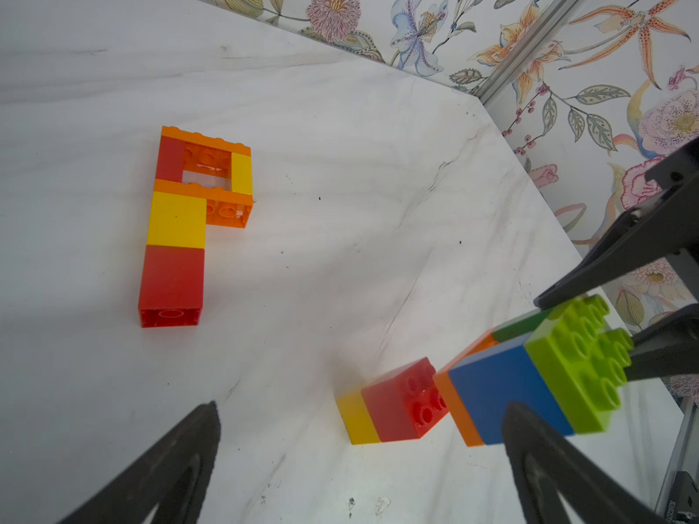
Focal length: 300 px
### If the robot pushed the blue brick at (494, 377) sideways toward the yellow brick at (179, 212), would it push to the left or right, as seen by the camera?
left

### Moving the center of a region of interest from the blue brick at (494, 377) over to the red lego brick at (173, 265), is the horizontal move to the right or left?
left

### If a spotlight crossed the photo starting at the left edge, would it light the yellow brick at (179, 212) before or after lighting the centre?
before

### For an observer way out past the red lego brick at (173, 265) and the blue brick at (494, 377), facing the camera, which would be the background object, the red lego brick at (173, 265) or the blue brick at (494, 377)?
the blue brick

